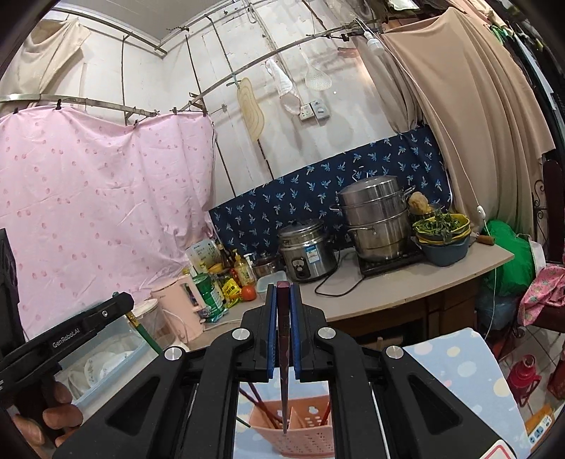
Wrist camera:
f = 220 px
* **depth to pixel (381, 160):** 1.04 m
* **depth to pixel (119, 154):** 0.77 m
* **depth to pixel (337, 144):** 1.19 m
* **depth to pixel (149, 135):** 0.97 m
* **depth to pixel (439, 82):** 0.68 m
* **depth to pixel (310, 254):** 0.97 m
